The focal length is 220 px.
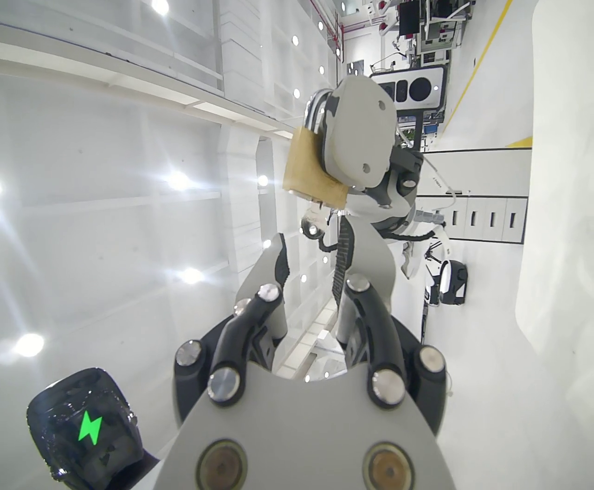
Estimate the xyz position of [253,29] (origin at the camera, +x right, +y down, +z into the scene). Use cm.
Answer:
(-77.5, -376.1, 388.1)

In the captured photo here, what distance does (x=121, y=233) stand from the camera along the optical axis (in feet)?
8.81

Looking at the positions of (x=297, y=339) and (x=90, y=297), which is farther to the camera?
(x=297, y=339)

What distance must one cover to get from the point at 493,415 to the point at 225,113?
195.52 inches

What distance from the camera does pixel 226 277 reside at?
13.197 feet

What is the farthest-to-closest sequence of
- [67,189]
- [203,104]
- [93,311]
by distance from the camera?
[203,104] > [93,311] > [67,189]

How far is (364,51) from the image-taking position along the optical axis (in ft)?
19.26

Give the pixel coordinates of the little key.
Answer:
(313, 226)

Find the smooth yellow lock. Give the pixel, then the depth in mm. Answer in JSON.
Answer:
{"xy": [307, 172], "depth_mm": 117}

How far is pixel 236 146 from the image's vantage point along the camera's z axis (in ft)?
12.70

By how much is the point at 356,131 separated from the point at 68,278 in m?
3.40

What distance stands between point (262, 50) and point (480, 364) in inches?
237.14

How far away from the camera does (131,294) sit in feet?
9.18

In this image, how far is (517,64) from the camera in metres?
1.72

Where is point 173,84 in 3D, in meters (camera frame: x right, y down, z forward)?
(-1.556, -1.899, 2.711)

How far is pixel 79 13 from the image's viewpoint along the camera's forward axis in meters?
2.10

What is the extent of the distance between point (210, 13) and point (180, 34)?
0.82 meters

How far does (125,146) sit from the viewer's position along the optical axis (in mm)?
2644

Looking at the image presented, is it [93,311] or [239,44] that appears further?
[239,44]
